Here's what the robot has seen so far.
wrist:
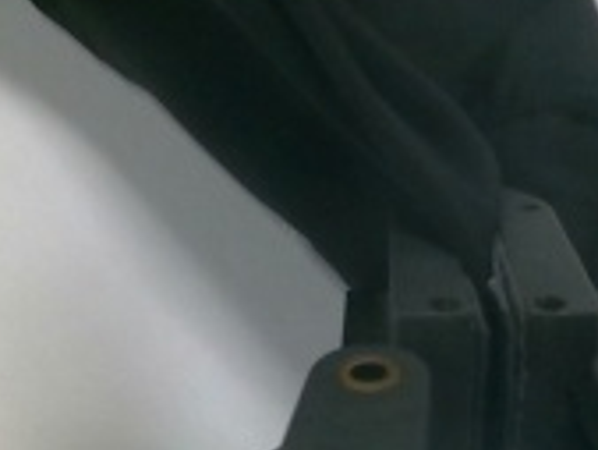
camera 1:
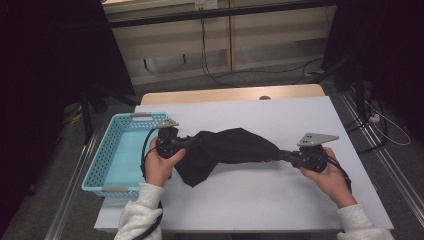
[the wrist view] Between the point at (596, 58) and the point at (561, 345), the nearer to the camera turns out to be the point at (561, 345).
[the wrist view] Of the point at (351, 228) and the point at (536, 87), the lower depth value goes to the point at (351, 228).
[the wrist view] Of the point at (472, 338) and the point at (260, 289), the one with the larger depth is the point at (260, 289).
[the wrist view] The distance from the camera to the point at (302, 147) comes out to 13.7 centimetres.
